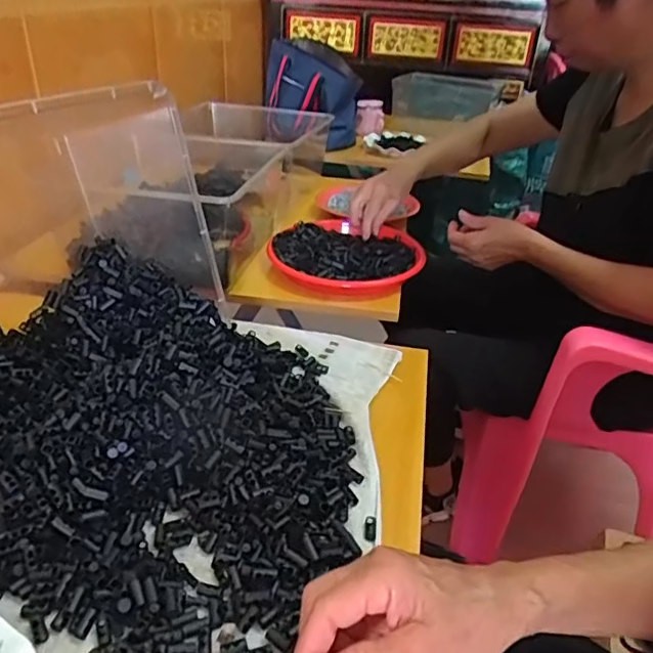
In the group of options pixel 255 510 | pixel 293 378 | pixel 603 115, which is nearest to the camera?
pixel 255 510

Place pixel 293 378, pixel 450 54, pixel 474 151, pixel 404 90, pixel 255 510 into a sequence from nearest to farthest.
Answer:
pixel 255 510 < pixel 293 378 < pixel 474 151 < pixel 404 90 < pixel 450 54

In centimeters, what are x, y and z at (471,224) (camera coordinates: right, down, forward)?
(22.1, -15.5, 86.9)

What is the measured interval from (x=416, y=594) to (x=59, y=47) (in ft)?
3.926

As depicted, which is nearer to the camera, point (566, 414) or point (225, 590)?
point (225, 590)

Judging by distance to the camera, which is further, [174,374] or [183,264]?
[183,264]

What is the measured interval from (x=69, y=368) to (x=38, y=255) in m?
0.320

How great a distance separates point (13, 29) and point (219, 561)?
0.810 m

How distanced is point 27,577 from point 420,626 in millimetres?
282

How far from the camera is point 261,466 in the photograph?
1.588 ft

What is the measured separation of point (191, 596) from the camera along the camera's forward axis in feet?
1.339

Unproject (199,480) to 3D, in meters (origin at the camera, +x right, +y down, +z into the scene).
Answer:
(-0.109, 0.132, 0.487)

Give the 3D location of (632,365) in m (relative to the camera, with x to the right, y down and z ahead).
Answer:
(0.400, 0.052, 0.745)

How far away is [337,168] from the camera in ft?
4.769

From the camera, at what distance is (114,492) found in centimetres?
45.8

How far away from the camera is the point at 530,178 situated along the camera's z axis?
1736 millimetres

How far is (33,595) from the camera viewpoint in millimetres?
397

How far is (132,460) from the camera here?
1.591 ft

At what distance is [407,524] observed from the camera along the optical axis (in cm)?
79.5

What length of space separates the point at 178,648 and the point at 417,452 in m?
0.462

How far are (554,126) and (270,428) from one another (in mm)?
837

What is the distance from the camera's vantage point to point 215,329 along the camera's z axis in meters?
0.589

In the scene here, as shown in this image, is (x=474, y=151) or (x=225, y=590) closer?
(x=225, y=590)
